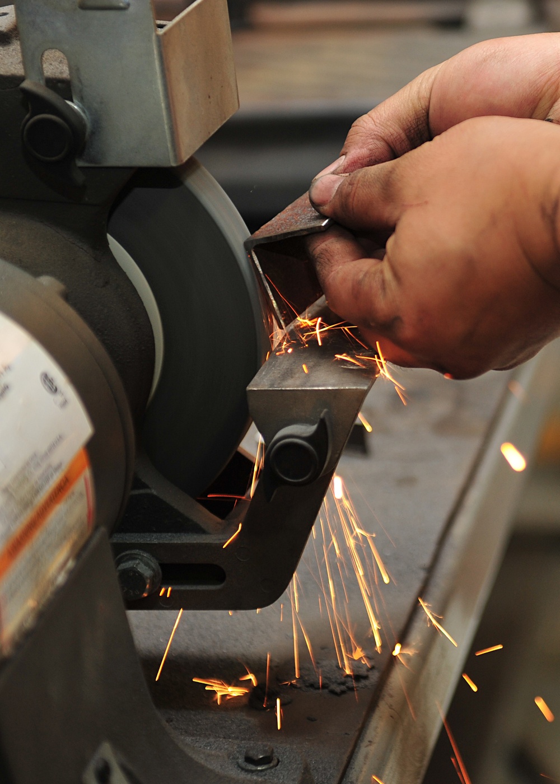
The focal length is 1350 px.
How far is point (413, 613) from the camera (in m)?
0.687
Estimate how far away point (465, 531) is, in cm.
76.5
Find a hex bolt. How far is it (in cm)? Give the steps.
Position in the image: (137, 574)
Opposite edges: (133, 550), (143, 598)
Apparent span = √((143 − 133)² + (598 − 550)²) = 49 px
Actual span ≈ 2.2 cm
Distance from the camera = focal length × actual span / apparent span = 1350 × 2.2 / 49 = 60.6 cm
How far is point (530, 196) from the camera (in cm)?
51.0
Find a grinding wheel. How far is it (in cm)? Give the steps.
Position in the image: (191, 316)
Opposite edges: (177, 170), (208, 483)
Apparent span = √((208 − 177)² + (483 − 170)²) = 315 px
Actual span ≈ 14.7 cm
Distance from the camera = focal length × actual span / apparent span = 1350 × 14.7 / 315 = 63.0 cm
